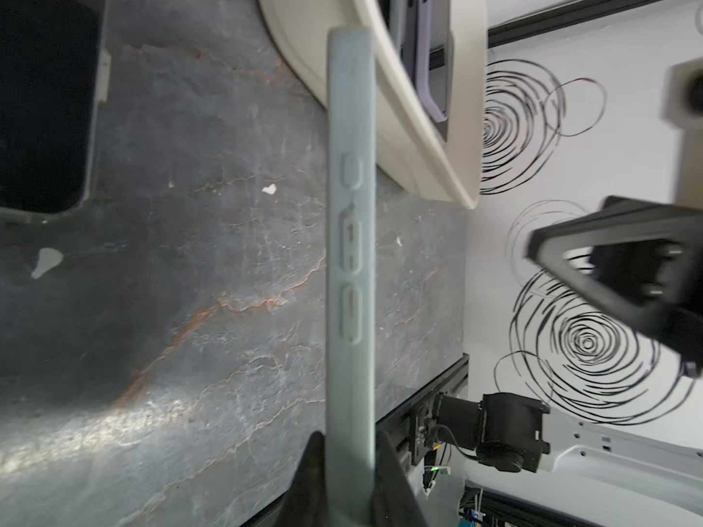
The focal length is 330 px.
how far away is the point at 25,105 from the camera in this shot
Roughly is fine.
4 in

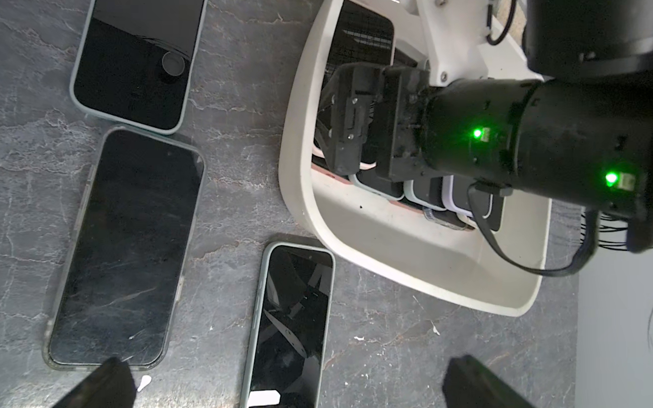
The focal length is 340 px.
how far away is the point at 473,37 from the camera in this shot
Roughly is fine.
9 in

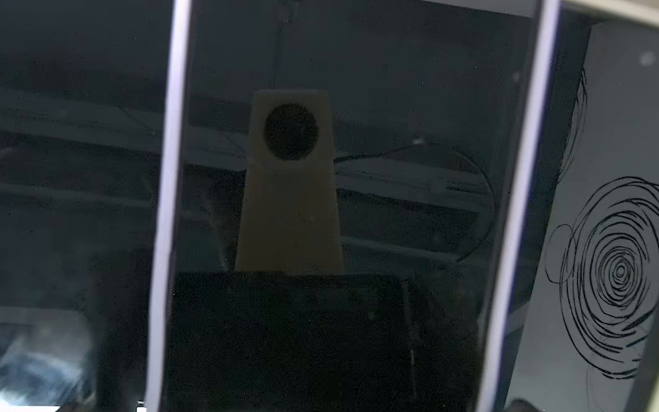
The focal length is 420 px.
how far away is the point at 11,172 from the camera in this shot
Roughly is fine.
3 in

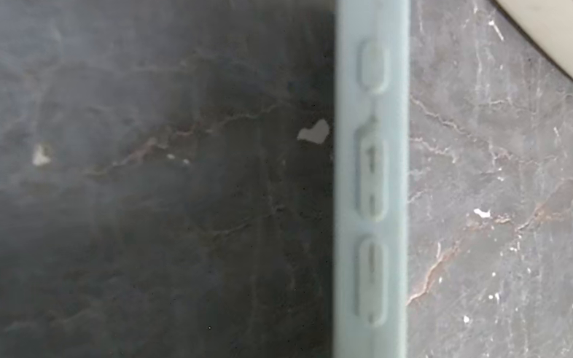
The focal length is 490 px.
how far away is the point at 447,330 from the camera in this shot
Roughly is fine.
7 in

